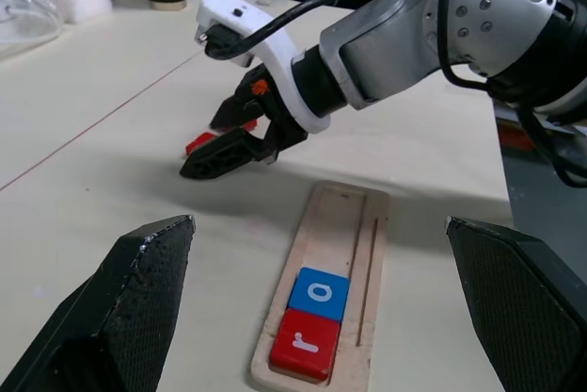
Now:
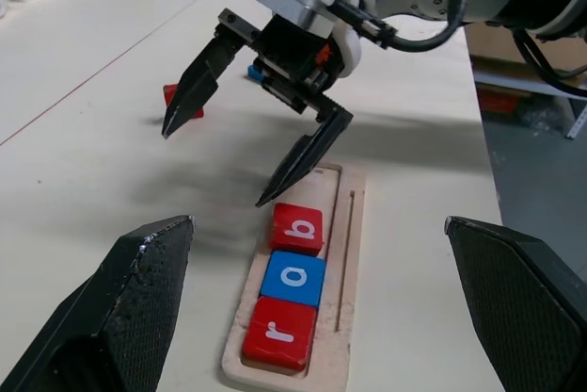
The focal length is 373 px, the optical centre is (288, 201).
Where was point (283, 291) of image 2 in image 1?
[309, 305]
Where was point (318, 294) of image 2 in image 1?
[342, 310]
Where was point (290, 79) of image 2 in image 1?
moved
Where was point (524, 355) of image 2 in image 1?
on the gripper
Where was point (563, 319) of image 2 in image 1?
on the gripper
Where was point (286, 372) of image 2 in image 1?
[310, 380]
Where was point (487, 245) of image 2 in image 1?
on the gripper
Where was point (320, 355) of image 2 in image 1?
[342, 367]
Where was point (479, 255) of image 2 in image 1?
on the gripper
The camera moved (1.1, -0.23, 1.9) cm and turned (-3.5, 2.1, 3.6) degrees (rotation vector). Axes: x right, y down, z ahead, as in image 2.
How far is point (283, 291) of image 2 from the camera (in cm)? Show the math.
Same point in image 1: (309, 305)
Lens distortion: small
Without the rotation = (309, 305) rotated by (3.5, -2.1, -3.6) degrees = (301, 280)
Shift in x = 301 - 283 = 18 px
Pixels from centre = 301 - 288 = 13 px
Depth = (focal length * move right - pixels from centre * move ahead) / shift = (373 * 1.1 - 13 * 1.9) / 18 = (410.3 - 24.7) / 18 = 385.6 / 18 = 21.4 cm
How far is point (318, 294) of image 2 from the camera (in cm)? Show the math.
Same point in image 1: (342, 310)
Lens distortion: small
Without the rotation = (342, 310) rotated by (3.5, -2.1, -3.6) degrees = (333, 282)
Shift in x = 333 - 318 = 15 px
Pixels from centre = 333 - 288 = 45 px
Depth = (focal length * move right - pixels from centre * move ahead) / shift = (373 * 1.1 - 45 * 1.9) / 15 = (410.3 - 85.5) / 15 = 324.8 / 15 = 21.7 cm
